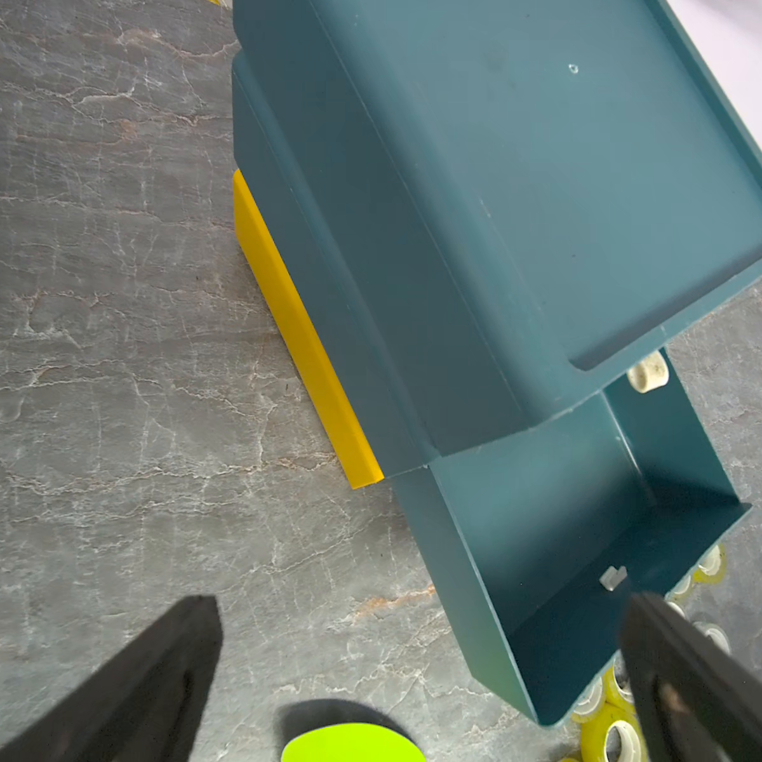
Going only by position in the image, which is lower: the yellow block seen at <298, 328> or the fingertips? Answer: the fingertips
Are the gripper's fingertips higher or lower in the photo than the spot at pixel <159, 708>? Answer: higher
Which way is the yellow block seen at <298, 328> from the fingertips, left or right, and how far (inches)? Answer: 2.8 in left
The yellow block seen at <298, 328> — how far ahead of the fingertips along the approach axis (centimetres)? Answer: 19.0 cm
